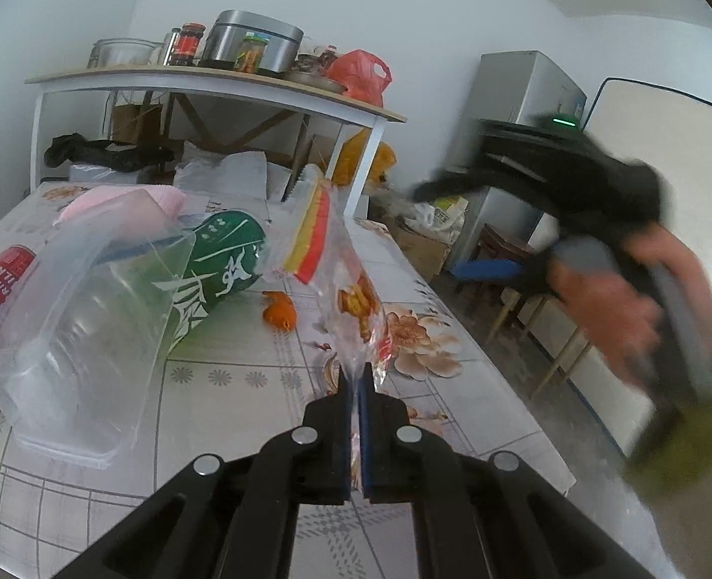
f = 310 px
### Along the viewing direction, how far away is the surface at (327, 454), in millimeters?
72 millimeters

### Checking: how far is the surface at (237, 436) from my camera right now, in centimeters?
14.8 centimeters

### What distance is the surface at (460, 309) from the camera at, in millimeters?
1598 millimeters

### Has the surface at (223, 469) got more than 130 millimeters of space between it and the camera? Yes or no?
no

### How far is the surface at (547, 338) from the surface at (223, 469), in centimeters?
184.0 centimeters

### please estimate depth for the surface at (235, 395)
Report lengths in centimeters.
17.1 centimeters

